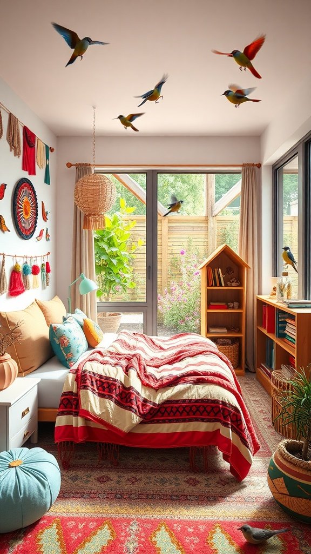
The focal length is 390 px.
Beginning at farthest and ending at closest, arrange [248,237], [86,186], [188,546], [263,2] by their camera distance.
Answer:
[248,237]
[86,186]
[263,2]
[188,546]

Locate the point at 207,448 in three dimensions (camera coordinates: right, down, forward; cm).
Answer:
(34, 113, 261)

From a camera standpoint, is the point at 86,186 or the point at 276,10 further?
the point at 86,186

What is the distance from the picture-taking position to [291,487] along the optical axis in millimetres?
2021

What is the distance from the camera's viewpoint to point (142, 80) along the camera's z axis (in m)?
3.36

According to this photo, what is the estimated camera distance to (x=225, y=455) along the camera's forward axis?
8.06 ft

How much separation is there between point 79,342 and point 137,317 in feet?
5.89

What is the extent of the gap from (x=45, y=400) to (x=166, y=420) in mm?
985

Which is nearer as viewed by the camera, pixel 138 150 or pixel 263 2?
pixel 263 2

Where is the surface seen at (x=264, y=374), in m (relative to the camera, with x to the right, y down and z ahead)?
(1.20, 1.07, 4.36)

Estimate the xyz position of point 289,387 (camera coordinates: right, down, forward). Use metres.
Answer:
(1.02, 0.84, 3.01)

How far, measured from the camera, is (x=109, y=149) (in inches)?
192

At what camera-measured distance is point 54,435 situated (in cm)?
274

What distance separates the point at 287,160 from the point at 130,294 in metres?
2.42

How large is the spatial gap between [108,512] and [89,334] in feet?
5.81

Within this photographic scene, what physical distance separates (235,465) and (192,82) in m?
2.99

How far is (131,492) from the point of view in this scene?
2338 mm

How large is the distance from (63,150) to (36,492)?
402 centimetres

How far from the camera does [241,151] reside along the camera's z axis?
4906 mm

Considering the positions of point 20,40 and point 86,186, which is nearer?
point 20,40

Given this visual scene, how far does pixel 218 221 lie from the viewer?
5.07 meters

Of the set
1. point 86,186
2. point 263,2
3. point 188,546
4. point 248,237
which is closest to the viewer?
point 188,546

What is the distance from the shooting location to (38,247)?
14.0 feet
